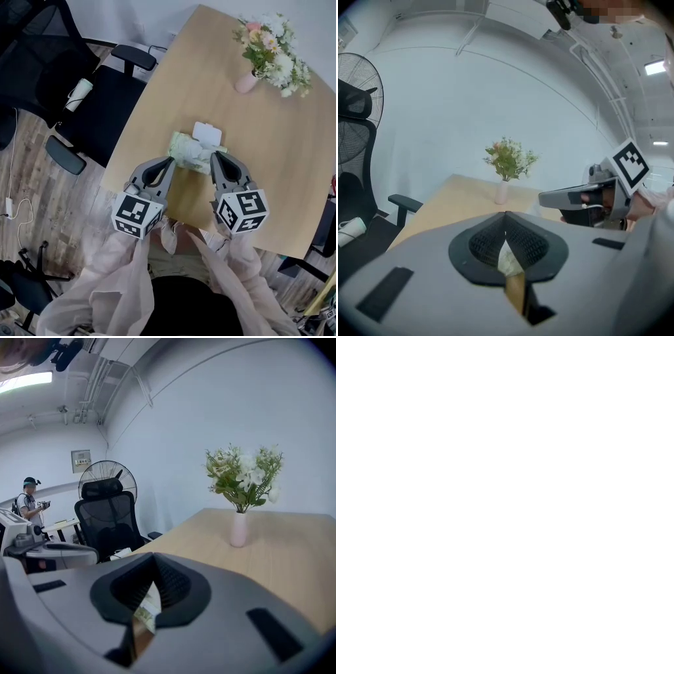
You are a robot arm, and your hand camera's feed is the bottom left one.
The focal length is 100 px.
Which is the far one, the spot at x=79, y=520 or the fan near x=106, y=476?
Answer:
fan near x=106, y=476
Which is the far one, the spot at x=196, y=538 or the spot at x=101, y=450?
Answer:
spot at x=101, y=450
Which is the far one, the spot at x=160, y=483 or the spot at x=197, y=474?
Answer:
spot at x=160, y=483
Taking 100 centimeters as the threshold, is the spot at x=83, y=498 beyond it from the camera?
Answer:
No.
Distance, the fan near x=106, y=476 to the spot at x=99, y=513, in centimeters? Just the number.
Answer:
53.4
